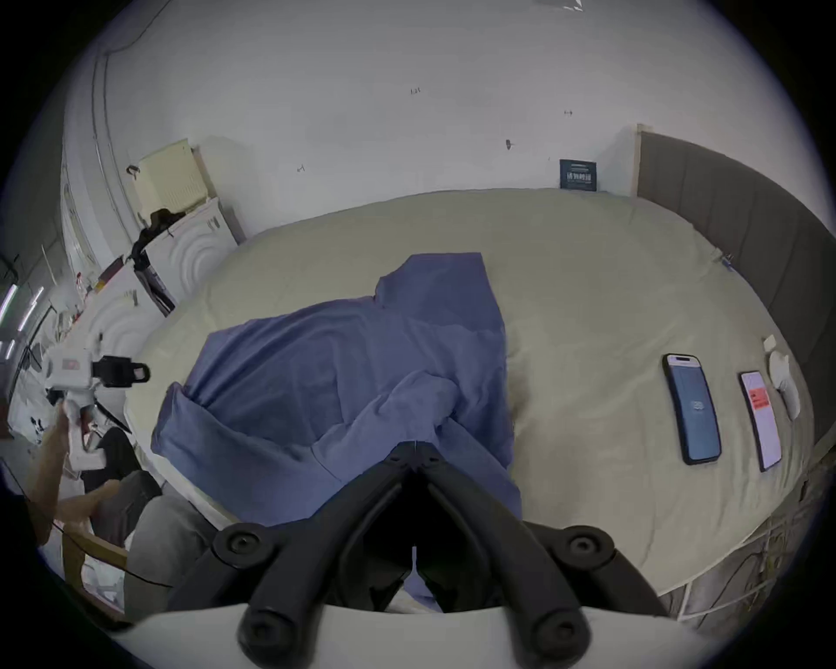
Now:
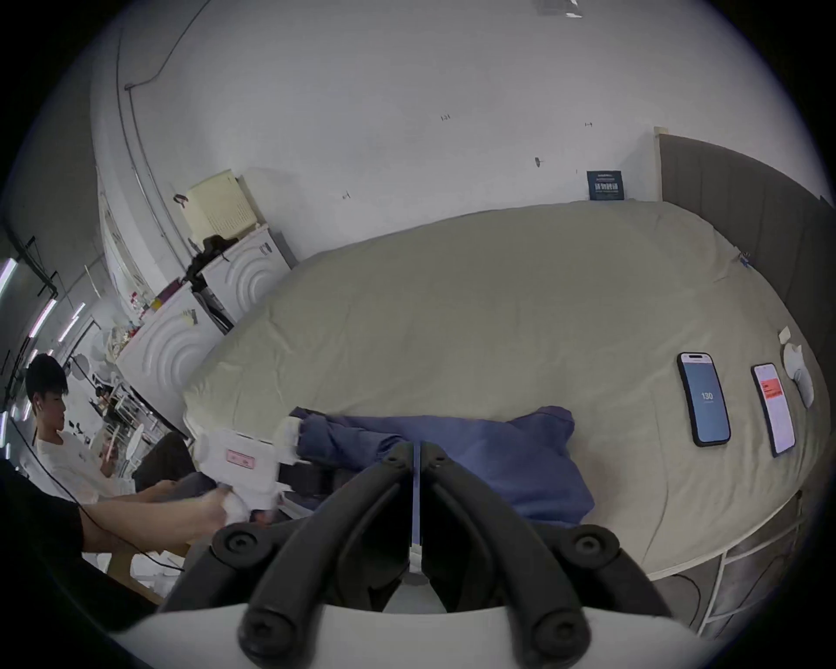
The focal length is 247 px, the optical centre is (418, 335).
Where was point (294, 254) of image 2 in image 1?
[243, 229]
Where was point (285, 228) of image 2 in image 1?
[236, 202]
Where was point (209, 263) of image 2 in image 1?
[154, 239]
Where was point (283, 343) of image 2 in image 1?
[214, 326]
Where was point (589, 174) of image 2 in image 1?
[562, 162]
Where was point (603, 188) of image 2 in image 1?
[576, 178]
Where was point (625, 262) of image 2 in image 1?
[599, 250]
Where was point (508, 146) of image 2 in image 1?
[479, 126]
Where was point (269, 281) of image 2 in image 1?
[214, 259]
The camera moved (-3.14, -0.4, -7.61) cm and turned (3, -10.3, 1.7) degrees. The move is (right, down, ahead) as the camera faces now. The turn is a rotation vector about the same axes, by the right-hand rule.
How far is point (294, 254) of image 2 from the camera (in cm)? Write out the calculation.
Same point in image 1: (243, 229)
Lens distortion: too large to triangulate
Depth: about 158.5 cm
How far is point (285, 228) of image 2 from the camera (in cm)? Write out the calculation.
Same point in image 1: (236, 202)
Lens distortion: too large to triangulate
Depth: about 144.5 cm
